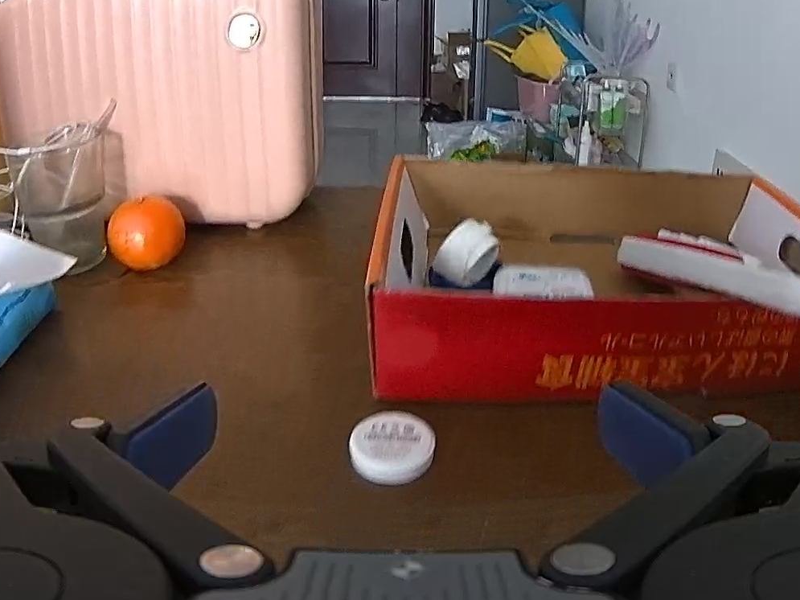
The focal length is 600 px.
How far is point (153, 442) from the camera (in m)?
0.102
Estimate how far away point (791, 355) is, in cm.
29.4
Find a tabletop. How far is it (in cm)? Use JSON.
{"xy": [268, 339], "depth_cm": 36.9}
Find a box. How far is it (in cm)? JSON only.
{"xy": [614, 355], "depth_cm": 29.6}
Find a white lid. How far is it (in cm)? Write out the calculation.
Position in the image: (393, 447)
Edges: (348, 448), (435, 448)
Apparent span = 435 - 348 = 87 px
Real span ~ 4.1 cm
Distance = focal length * real span / apparent span = 600 * 4.1 / 87 = 28.3 cm
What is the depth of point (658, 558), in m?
0.057
